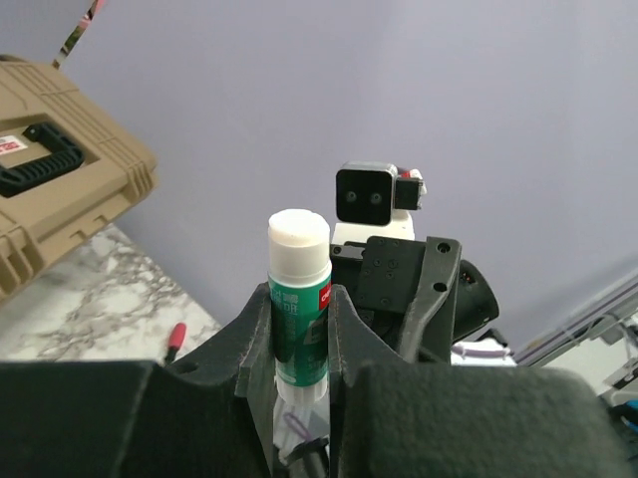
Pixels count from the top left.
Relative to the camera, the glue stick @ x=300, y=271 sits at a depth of 11.0 centimetres.
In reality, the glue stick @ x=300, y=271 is 1.7 centimetres wide.
